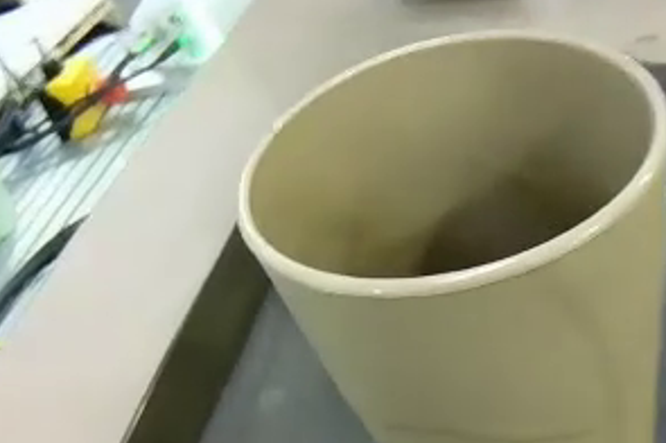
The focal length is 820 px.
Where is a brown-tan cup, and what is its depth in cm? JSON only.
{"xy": [454, 211], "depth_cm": 21.3}
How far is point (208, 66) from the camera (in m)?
0.63
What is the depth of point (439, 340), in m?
0.14
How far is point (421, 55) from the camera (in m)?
0.19
